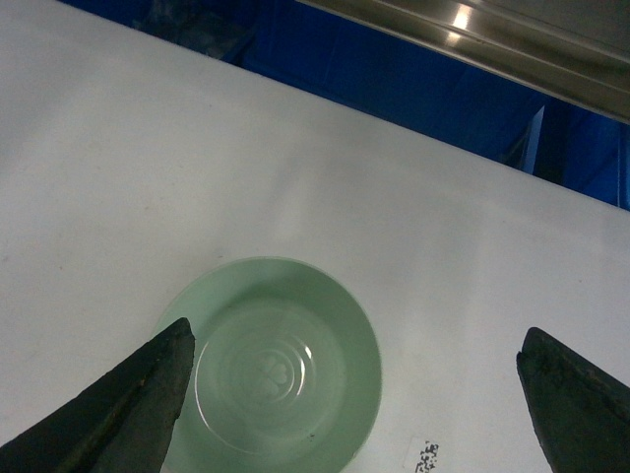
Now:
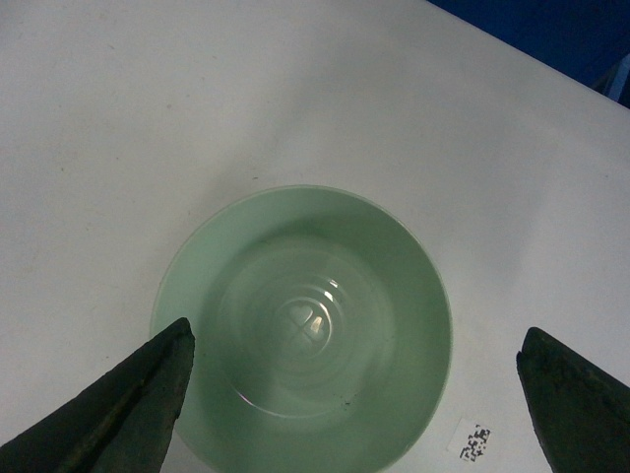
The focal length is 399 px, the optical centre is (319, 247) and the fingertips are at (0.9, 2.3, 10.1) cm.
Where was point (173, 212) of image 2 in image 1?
[154, 291]
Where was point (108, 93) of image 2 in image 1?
[97, 203]
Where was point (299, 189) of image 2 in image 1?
[256, 261]
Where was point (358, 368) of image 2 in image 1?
[319, 404]
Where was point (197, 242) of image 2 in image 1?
[175, 311]
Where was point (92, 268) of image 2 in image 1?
[87, 345]
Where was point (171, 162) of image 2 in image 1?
[150, 251]
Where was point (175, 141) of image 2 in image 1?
[153, 235]
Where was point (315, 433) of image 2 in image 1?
[284, 463]
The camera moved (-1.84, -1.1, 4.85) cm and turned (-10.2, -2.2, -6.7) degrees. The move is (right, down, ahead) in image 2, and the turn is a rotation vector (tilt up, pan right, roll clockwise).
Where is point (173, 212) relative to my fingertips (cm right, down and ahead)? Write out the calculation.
In image 1: (154, 291)
Lens distortion: small
With the camera's turn undone = (154, 291) rotated by (10.2, 2.2, 6.7) degrees = (172, 201)
Shift in y = 201 - 212 = -11 px
Pixels from centre = 201 - 247 = -46 px
Depth = (focal length * move down - pixels from centre * move ahead) / shift = (399 * (-1.1) - (-46) * 4.85) / (-11) = (-438.9 - (-223.1)) / (-11) = -215.8 / (-11) = 19.6 cm
Right of the camera = (x - centre x) * depth / focal length = (173 - 319) * 19.6 / 399 = -7.2 cm
Down from the camera = (y - centre y) * depth / focal length = (212 - 247) * 19.6 / 399 = -1.7 cm
From the fingertips = (right, down, depth) - fingertips = (-7.2, -1.7, 19.6) - (0.9, 2.3, 10.1) = (-8.1, -4.0, 9.5) cm
Would closing now pinch that exact spot? no
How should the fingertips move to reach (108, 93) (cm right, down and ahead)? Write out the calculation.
In image 1: (97, 203)
Lens distortion: small
With the camera's turn undone = (97, 203) rotated by (10.2, 2.2, 6.7) degrees = (119, 105)
Shift in y = 105 - 93 = 12 px
Pixels from centre = 105 - 247 = -142 px
Depth = (focal length * move down - pixels from centre * move ahead) / shift = (399 * (-1.1) - (-142) * 4.85) / 12 = (-438.9 - (-688.7)) / 12 = 249.8 / 12 = 20.8 cm
Right of the camera = (x - centre x) * depth / focal length = (108 - 319) * 20.8 / 399 = -11.0 cm
Down from the camera = (y - centre y) * depth / focal length = (93 - 247) * 20.8 / 399 = -8.0 cm
From the fingertips = (right, down, depth) - fingertips = (-11.0, -8.0, 20.8) - (0.9, 2.3, 10.1) = (-11.9, -10.3, 10.7) cm
Would closing now pinch that exact spot? no
